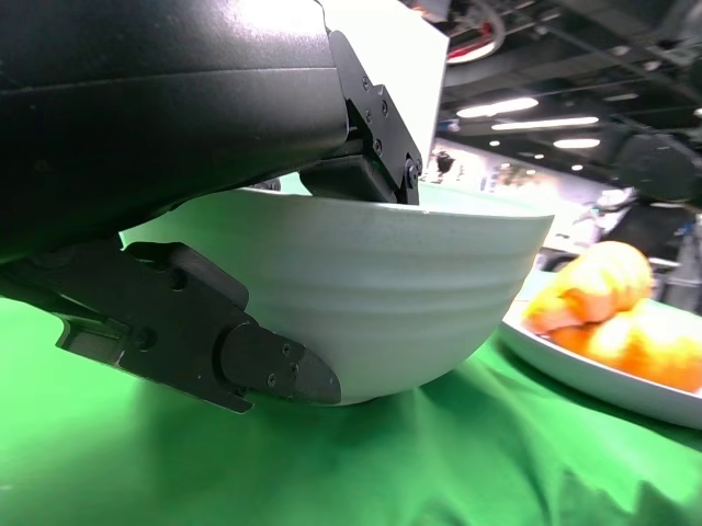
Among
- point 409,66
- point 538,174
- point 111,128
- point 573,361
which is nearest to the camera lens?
point 111,128

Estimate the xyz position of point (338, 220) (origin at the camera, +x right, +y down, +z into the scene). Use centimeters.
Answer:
(-0.6, -1.2, 12.3)

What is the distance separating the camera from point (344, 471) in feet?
0.483

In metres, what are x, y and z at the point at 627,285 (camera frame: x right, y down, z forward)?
(0.191, 0.015, 0.301)

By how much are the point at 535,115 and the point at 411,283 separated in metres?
5.851

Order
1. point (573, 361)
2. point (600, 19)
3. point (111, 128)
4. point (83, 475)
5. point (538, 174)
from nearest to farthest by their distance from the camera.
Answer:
1. point (111, 128)
2. point (83, 475)
3. point (573, 361)
4. point (600, 19)
5. point (538, 174)

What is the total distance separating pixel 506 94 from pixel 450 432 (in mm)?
5914

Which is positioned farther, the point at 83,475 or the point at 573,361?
the point at 573,361

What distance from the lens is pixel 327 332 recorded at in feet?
0.467

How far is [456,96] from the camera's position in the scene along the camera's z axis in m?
5.468

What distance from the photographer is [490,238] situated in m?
0.139

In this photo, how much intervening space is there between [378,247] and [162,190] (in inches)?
2.73

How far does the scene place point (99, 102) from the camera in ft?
0.202

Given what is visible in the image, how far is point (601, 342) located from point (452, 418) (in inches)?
6.20

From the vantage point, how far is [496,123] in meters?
5.338

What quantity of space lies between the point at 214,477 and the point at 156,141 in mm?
110

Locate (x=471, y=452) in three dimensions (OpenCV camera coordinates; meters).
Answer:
(0.046, 0.076, 0.172)

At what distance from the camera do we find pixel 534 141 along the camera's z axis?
17.483 feet

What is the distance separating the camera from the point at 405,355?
0.157 meters

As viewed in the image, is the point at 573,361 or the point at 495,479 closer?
the point at 495,479

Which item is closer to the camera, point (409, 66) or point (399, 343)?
point (399, 343)

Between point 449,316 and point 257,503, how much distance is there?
0.282 feet

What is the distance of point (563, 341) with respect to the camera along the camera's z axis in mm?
311
